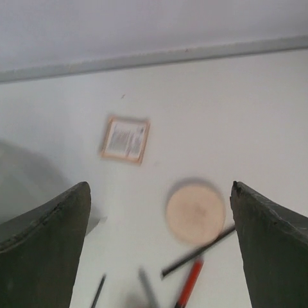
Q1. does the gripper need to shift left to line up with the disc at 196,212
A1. no

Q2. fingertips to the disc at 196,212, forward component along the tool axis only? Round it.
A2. 0.11 metres

